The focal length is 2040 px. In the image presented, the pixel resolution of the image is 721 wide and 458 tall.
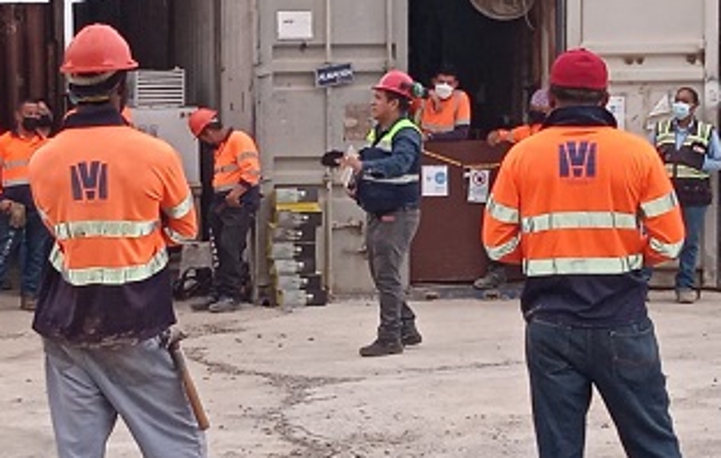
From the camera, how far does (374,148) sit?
13.4 metres

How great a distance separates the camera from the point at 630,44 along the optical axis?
17.8m

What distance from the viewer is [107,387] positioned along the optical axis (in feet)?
22.5

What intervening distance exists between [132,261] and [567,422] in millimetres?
1609

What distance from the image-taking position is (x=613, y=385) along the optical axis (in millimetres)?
6997

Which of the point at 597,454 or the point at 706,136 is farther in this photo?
the point at 706,136

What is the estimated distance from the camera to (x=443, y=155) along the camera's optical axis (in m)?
17.9

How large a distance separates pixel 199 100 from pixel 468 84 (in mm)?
3217

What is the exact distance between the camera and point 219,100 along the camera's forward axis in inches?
718

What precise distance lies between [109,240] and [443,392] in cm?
538

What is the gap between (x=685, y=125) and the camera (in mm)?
17059

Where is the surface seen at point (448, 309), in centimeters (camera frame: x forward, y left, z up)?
(1676, -72, -66)

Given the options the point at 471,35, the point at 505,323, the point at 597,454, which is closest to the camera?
the point at 597,454

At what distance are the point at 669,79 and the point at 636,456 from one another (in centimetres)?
1101

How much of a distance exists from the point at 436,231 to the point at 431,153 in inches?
26.9

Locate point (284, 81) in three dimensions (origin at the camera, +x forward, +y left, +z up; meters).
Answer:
(17.16, 0.64, 1.24)

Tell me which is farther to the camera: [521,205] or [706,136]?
[706,136]

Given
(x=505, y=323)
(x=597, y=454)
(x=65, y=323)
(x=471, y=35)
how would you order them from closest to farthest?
(x=65, y=323), (x=597, y=454), (x=505, y=323), (x=471, y=35)

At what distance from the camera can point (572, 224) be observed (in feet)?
23.2

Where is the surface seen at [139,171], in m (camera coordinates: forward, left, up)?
(6.83, 0.74, 0.19)

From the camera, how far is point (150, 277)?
6832 millimetres

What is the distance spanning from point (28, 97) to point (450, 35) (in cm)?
577

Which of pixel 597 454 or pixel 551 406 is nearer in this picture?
pixel 551 406
